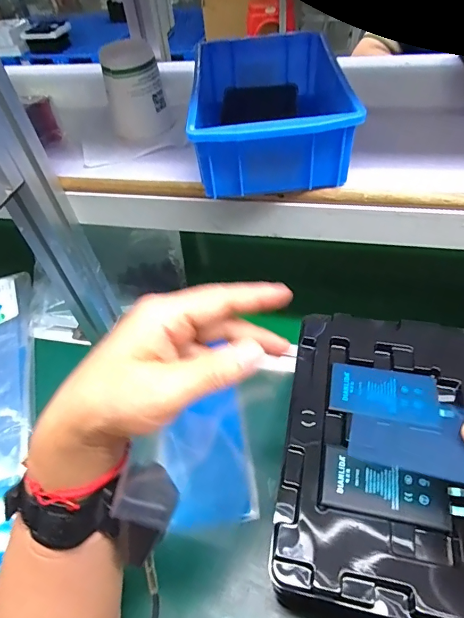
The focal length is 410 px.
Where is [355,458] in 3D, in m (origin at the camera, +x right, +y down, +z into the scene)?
(0.091, 0.110, 0.303)

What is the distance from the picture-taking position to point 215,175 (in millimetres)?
330

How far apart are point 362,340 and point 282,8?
251.6cm

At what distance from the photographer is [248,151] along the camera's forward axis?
0.315 m

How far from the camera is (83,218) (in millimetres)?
428

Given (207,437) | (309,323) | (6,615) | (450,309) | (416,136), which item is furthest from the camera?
(450,309)

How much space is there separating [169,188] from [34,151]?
11.9 centimetres

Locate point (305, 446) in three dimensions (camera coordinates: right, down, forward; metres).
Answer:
(0.055, 0.103, 0.307)

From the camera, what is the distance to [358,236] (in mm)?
384

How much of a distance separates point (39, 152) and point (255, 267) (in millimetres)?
595

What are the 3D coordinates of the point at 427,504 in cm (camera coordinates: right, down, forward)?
(13.3, 13.4, 28.0)

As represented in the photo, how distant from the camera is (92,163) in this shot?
15.83 inches

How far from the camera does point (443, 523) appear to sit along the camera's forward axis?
0.900 feet

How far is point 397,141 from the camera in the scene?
0.480 m

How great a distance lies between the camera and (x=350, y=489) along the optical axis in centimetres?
29.0

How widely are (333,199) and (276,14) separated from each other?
2.526m

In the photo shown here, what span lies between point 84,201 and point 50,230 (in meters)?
0.046

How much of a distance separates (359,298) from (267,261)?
29.3 centimetres

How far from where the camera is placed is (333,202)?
357 millimetres

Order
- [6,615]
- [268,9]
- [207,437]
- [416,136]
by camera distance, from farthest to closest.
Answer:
1. [268,9]
2. [416,136]
3. [207,437]
4. [6,615]

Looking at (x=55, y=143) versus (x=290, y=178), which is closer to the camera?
(x=290, y=178)

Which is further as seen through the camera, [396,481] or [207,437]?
[207,437]

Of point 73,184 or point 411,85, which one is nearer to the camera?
point 73,184
